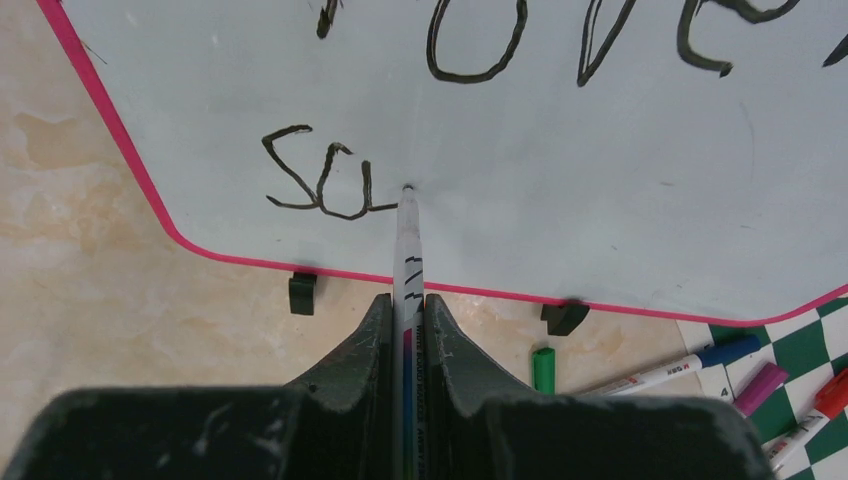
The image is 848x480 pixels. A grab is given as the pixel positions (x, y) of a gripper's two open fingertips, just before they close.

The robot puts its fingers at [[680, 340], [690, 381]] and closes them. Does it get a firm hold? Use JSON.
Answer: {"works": true}

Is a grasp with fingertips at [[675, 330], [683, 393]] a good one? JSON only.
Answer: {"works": true}

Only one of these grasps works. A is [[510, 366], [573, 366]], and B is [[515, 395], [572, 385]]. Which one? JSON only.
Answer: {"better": "A", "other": "slips"}

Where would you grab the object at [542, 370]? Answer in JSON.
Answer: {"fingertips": [[515, 368], [567, 363]]}

